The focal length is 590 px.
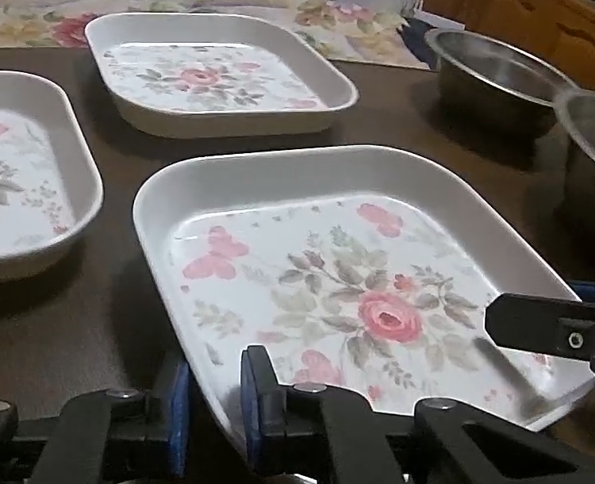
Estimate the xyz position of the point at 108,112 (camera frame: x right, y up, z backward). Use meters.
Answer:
(-0.102, 0.071, -0.304)

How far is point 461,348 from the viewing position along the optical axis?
19.9cm

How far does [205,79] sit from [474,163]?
0.177 meters

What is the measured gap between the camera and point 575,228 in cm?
32.4

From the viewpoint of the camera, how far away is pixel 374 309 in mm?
203

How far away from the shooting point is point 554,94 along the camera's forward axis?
432 millimetres

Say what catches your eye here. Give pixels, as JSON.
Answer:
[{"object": "small steel bowl", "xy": [496, 82]}]

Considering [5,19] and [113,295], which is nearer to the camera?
[113,295]

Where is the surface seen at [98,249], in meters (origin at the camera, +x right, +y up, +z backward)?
(-0.077, -0.003, -0.221)

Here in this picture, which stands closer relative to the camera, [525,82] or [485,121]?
[485,121]

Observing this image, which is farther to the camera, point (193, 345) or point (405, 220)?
point (405, 220)

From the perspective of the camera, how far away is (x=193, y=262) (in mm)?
201

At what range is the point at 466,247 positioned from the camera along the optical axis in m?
0.241

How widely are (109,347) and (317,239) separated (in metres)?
0.087

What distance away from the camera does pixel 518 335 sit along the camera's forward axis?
0.186m

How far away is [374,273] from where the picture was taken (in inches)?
8.57

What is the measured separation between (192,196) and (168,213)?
0.47 inches

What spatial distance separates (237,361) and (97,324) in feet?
0.183
